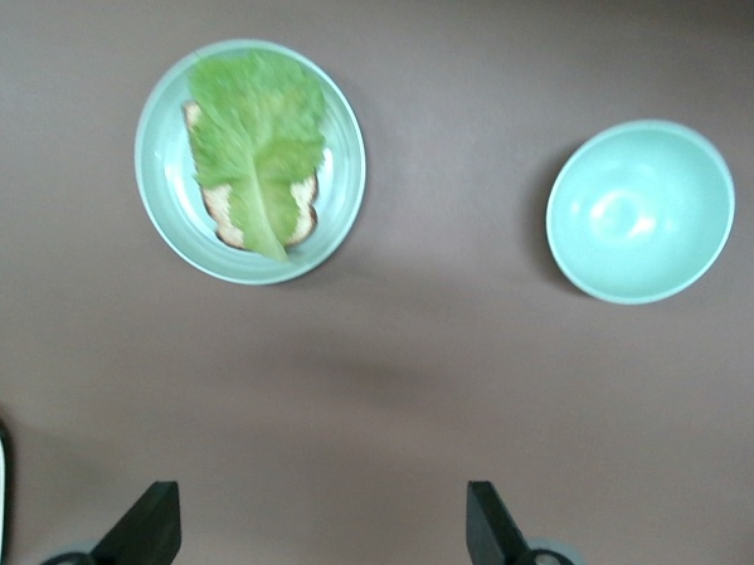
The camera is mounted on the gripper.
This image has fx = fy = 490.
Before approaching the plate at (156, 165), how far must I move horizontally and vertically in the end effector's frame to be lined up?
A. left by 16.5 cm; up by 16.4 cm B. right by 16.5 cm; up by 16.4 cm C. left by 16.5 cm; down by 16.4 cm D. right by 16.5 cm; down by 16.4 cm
A. left by 16.5 cm; up by 16.4 cm
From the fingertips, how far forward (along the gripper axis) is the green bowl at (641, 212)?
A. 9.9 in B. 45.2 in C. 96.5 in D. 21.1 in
A. 9.9 in
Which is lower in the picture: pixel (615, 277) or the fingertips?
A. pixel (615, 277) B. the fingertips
B. the fingertips
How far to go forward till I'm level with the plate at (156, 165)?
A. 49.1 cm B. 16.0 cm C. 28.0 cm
C. 28.0 cm
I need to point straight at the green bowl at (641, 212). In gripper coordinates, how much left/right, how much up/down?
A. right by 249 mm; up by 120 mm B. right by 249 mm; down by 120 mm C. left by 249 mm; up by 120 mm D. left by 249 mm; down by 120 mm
A. right by 249 mm; up by 120 mm
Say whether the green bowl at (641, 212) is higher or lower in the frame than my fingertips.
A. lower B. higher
B. higher
